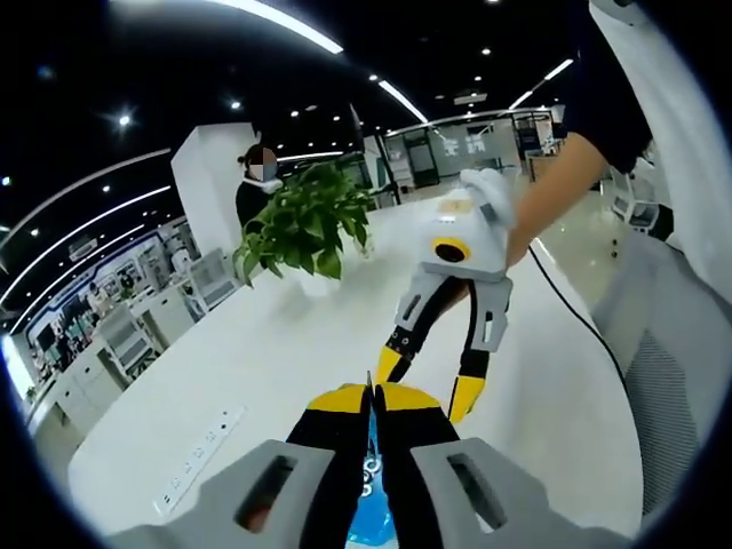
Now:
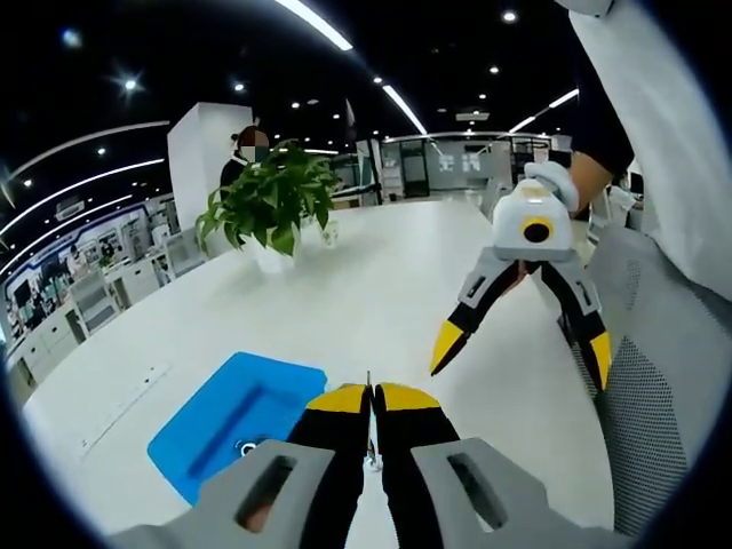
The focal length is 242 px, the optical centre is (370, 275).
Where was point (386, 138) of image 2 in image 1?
[388, 132]
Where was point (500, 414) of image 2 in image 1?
[554, 405]
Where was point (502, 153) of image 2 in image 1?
[505, 131]
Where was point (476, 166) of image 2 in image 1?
[481, 147]
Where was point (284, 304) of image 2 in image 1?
[344, 329]
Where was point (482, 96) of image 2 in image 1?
[477, 78]
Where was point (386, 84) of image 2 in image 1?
[381, 80]
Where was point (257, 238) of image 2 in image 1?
[304, 267]
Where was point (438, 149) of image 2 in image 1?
[441, 135]
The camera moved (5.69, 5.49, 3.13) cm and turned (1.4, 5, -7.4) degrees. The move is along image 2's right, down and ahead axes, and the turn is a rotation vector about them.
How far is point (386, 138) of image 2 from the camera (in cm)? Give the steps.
Same point in image 1: (388, 132)
Lens distortion: too large to triangulate
Depth ≈ 507.4 cm
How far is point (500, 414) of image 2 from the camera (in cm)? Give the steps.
Same point in image 1: (554, 405)
Lens distortion: too large to triangulate
Depth ≈ 17.3 cm
